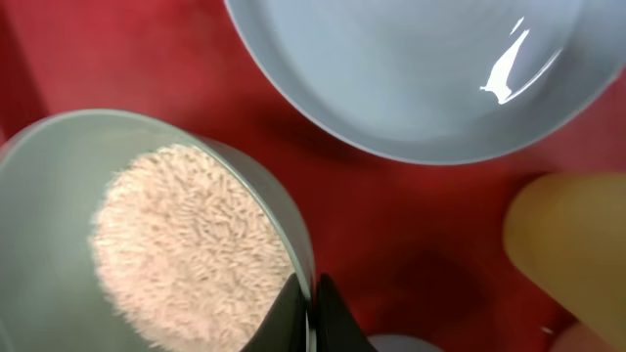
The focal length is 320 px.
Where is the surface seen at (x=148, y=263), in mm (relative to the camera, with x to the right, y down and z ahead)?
(-69, 36, 131)

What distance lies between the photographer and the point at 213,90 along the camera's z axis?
0.137 metres

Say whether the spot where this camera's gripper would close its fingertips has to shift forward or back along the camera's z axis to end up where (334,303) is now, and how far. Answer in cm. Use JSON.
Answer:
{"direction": "back", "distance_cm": 2.2}

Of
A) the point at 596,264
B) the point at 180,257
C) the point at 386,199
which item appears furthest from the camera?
the point at 386,199

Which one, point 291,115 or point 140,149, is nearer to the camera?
point 140,149

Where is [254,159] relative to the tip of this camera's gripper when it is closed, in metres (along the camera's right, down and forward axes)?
(-0.025, -0.041, 0.048)

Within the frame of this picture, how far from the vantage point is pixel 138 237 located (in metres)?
0.130

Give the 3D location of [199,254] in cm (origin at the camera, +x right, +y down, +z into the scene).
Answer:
(-4.7, 3.2, 12.9)

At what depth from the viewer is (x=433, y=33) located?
139mm

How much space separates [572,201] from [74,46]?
0.211 metres

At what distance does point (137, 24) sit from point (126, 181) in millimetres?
65

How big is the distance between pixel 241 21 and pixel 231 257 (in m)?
0.092

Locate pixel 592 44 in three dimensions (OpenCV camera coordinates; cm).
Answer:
(12.1, -5.8, 13.7)

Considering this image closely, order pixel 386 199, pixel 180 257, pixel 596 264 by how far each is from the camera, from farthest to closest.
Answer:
1. pixel 386 199
2. pixel 180 257
3. pixel 596 264

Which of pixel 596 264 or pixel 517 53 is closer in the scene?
pixel 596 264

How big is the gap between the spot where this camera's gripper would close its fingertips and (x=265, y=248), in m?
0.035

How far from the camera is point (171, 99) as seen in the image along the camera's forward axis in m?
0.136

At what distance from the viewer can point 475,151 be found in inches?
5.38

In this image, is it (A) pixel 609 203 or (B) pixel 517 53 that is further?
(B) pixel 517 53

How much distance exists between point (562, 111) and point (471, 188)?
4.9cm

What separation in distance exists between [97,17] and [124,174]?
0.066m

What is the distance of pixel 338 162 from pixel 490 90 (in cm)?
7.7

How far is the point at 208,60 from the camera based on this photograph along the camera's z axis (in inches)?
5.32

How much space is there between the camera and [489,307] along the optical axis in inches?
6.55

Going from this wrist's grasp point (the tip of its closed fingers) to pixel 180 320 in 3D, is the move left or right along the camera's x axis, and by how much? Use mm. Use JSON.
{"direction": "left", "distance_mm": 55}

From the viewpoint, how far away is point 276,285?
0.408 ft

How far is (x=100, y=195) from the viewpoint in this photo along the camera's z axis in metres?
0.125
